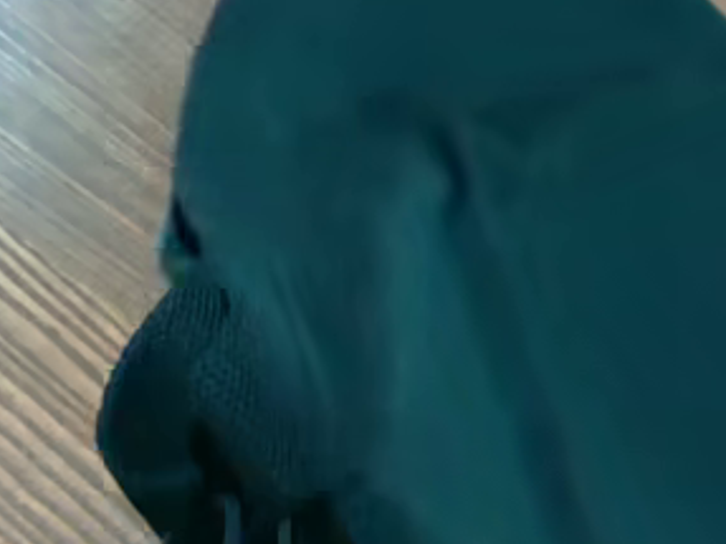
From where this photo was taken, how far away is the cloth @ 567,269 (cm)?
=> 37.3
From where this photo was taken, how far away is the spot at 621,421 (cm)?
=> 38.2
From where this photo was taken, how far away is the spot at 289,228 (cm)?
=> 30.9
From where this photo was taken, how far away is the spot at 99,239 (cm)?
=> 28.1
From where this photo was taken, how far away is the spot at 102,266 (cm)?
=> 28.1
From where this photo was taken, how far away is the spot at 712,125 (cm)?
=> 41.6
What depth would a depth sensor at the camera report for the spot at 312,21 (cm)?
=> 32.0
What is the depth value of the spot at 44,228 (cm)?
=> 27.2
